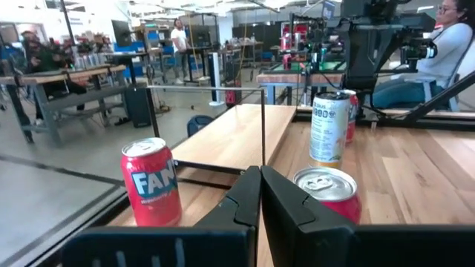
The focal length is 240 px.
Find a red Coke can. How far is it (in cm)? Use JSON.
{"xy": [329, 193], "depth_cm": 19.7}
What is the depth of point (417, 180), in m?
0.421
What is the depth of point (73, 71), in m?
3.097
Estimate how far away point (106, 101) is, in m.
4.071
